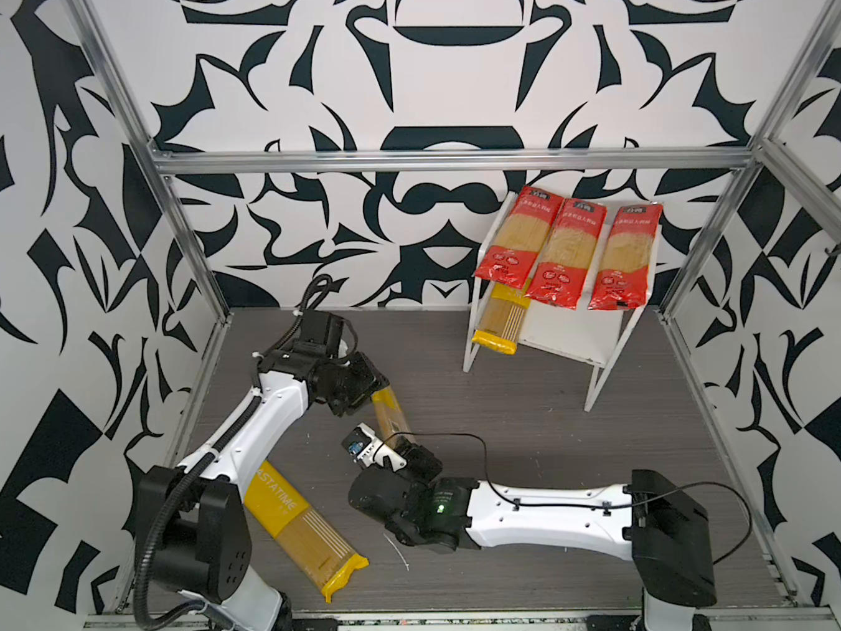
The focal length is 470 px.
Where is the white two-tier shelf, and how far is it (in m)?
(504, 318), 0.971 m
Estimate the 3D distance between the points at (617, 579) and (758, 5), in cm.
99.0
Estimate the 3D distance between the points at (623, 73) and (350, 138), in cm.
52.1
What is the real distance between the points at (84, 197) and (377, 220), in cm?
55.2
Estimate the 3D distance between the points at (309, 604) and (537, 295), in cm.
64.7
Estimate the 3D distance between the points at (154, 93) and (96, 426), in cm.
61.4
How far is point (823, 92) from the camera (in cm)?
81.4
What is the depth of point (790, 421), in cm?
87.5
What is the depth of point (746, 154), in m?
0.95
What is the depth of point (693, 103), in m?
0.90
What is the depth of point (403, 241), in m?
1.14
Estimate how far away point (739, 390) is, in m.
1.02
